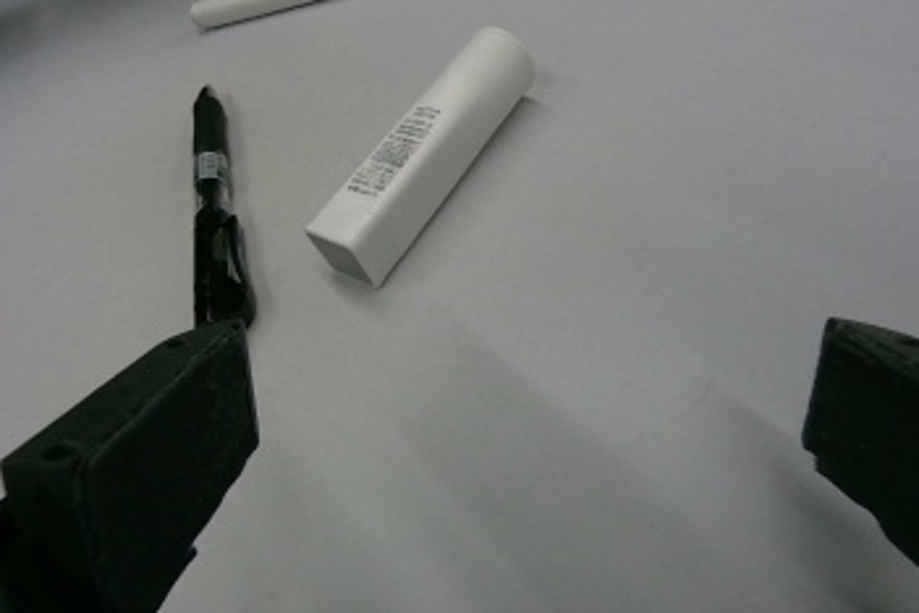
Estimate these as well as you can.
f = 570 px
* **the short white tube at column 428, row 150 - width:** 2.4 cm.
* **the short white tube at column 428, row 150 z-depth:** 15.8 cm.
* **the black pen at column 210, row 208 depth from viewpoint:** 18.5 cm.
